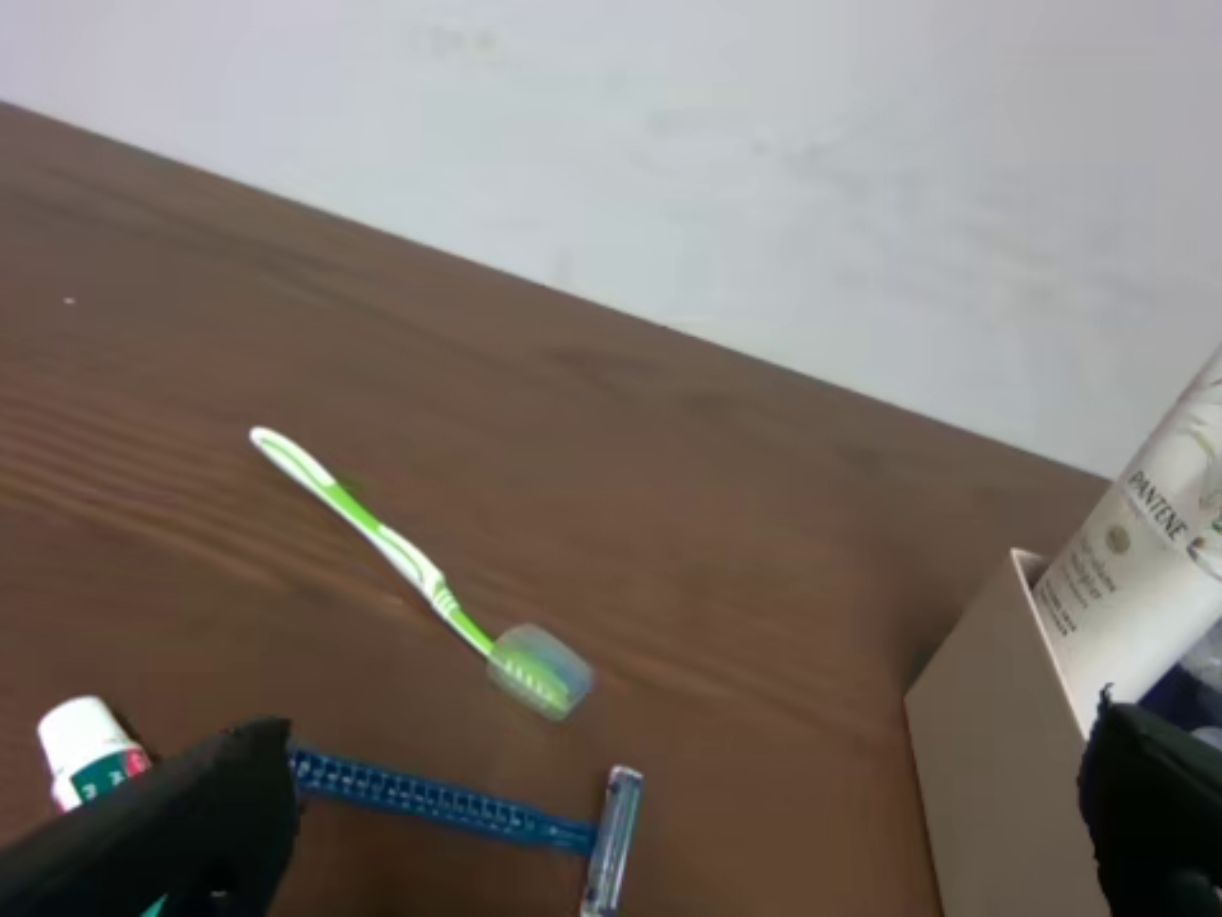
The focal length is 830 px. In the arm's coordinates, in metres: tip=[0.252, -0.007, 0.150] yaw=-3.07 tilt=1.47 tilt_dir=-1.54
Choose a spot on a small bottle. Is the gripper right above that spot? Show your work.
Small bottle: pixel (92, 752)
Spot straight below the gripper: below the picture
Gap right in the picture ≈ -0.109 m
Gap up in the picture ≈ 0.079 m
Picture right, in the arm's axes = (cos(yaw), sin(yaw)) = (cos(-3.07), sin(-3.07)) = (-0.997, -0.072)
Picture up, in the arm's axes = (-sin(yaw), cos(yaw)) = (0.072, -0.997)
Move = gap right × picture right + gap up × picture up = -0.109 × (-0.997, -0.072) + 0.079 × (0.072, -0.997) = (0.114, -0.071) m
New position = tip + move = (0.252, -0.007) + (0.114, -0.071) = (0.366, -0.078) m
Distance to move = √(0.114² + (-0.071)²) = 0.134 m
Lined up (within 0.02 m)? 0.134 ≥ 0.02, so no
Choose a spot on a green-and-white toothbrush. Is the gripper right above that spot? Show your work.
Green-and-white toothbrush: pixel (533, 666)
Spot straight below the gripper: below the picture
Gap right in the picture ≈ 0.003 m
Gap up in the picture ≈ 0.148 m
Picture right, in the arm's axes = (cos(yaw), sin(yaw)) = (cos(-3.07), sin(-3.07)) = (-0.997, -0.072)
Picture up, in the arm's axes = (-sin(yaw), cos(yaw)) = (0.072, -0.997)
Move = gap right × picture right + gap up × picture up = 0.003 × (-0.997, -0.072) + 0.148 × (0.072, -0.997) = (0.008, -0.148) m
New position = tip + move = (0.252, -0.007) + (0.008, -0.148) = (0.260, -0.155) m
Distance to move = √(0.008² + (-0.148)²) = 0.148 m
Lined up (within 0.02 m)? 0.148 ≥ 0.02, so no
